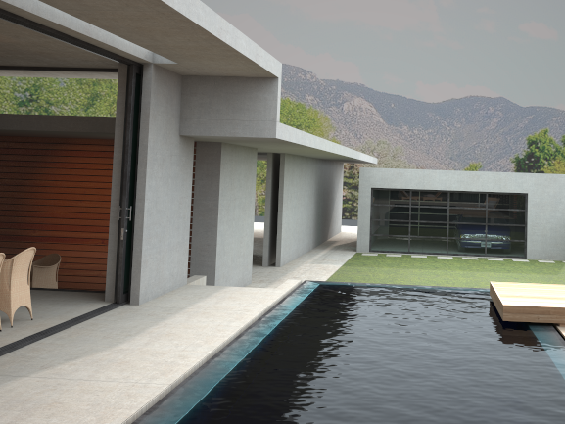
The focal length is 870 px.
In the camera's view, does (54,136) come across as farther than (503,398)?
Yes

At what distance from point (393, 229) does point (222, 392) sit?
848 inches

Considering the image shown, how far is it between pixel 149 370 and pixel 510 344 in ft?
13.4

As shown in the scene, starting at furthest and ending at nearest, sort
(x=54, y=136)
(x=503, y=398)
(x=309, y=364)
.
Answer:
(x=54, y=136) > (x=309, y=364) > (x=503, y=398)

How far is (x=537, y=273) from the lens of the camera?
76.7 feet

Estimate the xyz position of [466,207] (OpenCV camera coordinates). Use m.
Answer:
(6.04, -0.14, 28.25)

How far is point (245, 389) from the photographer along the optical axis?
7.66m

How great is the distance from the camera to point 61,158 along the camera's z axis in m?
16.9

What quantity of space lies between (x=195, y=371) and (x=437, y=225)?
69.0 ft

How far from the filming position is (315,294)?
13.6m

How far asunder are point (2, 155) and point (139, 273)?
641cm

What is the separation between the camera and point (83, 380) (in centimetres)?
787

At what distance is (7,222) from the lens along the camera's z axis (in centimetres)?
1862

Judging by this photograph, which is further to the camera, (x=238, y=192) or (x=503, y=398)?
(x=238, y=192)

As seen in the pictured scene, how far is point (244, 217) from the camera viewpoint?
60.3 ft

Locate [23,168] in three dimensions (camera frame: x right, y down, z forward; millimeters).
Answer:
(-4908, -855, 17069)

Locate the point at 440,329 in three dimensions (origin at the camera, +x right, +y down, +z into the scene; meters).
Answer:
(1.93, 1.43, 10.71)

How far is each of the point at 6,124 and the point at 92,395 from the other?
7.56 meters

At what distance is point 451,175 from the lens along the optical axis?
92.3 ft

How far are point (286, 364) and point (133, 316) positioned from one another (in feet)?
10.3

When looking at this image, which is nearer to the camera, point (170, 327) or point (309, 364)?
point (309, 364)

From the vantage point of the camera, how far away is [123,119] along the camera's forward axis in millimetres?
12015

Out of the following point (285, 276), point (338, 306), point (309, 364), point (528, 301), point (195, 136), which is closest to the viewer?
point (309, 364)
